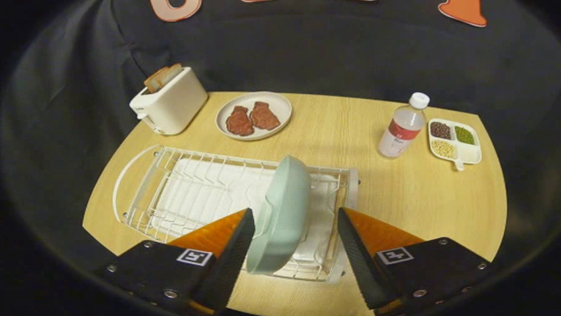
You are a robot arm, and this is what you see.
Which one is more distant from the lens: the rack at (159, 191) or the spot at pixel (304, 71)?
The spot at pixel (304, 71).
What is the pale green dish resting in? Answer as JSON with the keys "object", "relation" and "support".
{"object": "pale green dish", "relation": "in", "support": "white wire dish rack"}
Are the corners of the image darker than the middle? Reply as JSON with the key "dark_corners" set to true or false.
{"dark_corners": true}
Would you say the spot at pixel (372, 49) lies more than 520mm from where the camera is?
No.
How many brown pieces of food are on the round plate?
There are two brown pieces of food on the round plate.
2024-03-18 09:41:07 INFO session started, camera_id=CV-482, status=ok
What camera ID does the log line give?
The log line gives the camera ID as CV-482.
